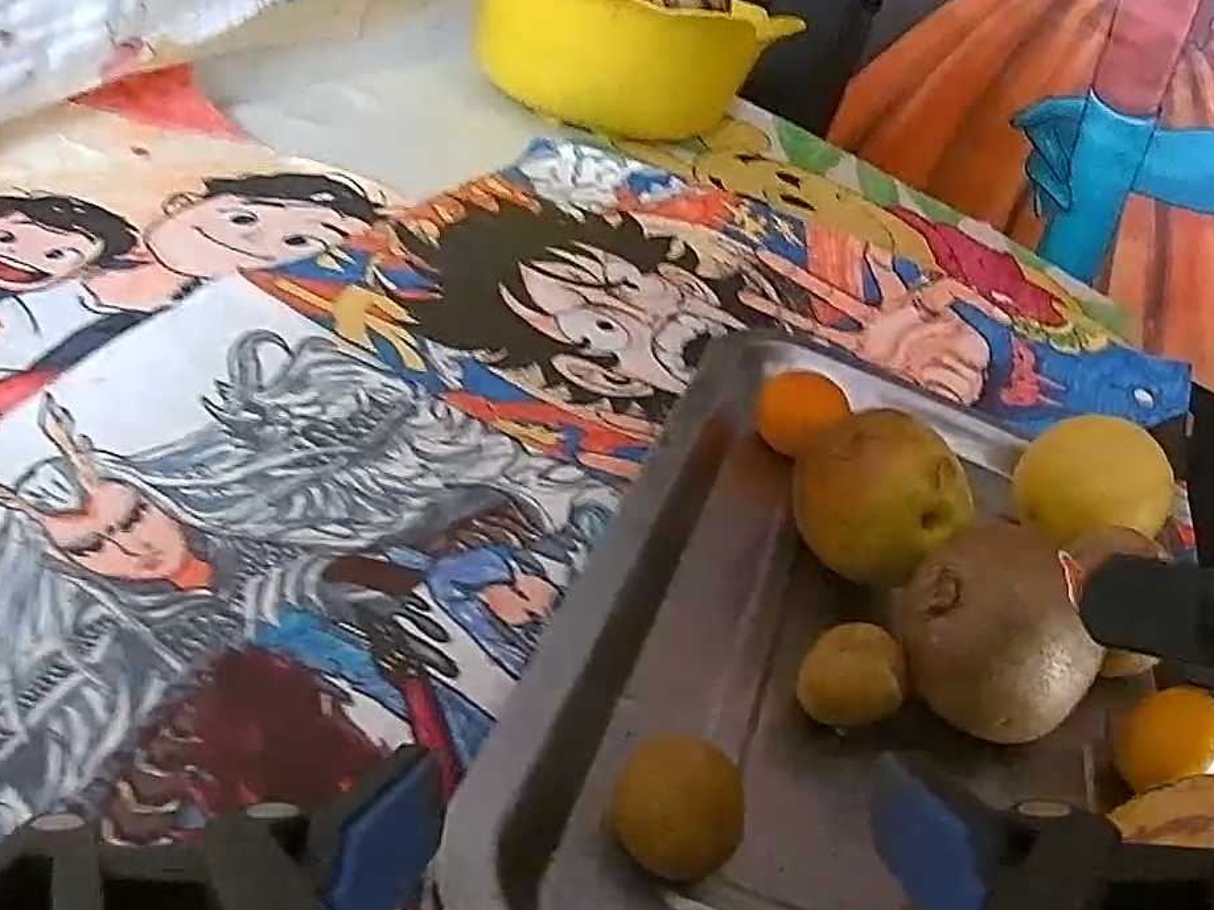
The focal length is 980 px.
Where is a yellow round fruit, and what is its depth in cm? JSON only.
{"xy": [1085, 476], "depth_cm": 31.4}
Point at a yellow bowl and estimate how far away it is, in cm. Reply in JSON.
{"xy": [593, 58], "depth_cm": 50.8}
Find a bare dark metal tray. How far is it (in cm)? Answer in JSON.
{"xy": [688, 625], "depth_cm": 25.7}
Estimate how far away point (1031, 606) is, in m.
0.229
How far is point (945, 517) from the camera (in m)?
0.264
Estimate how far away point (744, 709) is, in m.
0.239
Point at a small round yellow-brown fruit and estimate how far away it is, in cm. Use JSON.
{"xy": [674, 816], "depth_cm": 18.6}
